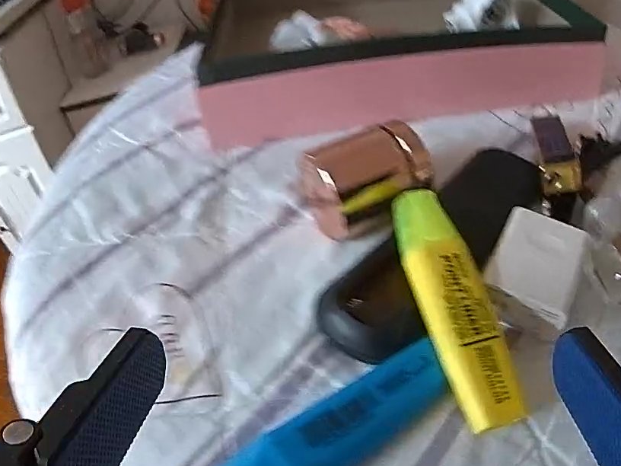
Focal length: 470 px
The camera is 6 inches above the table.
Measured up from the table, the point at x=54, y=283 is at 0 inches.
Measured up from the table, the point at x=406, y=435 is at 0 inches.
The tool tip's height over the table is 2 inches.
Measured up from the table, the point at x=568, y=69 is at 1 inch.
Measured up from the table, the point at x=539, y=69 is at 1 inch.
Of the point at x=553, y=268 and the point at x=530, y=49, the point at x=530, y=49 is higher.
